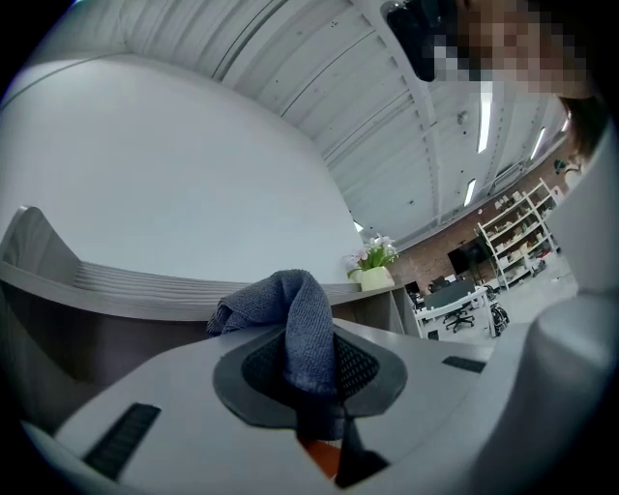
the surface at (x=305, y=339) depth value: 7.8 centimeters
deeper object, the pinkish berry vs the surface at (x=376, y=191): not in view
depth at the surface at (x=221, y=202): 28.1 centimeters
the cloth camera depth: 8.1 centimeters
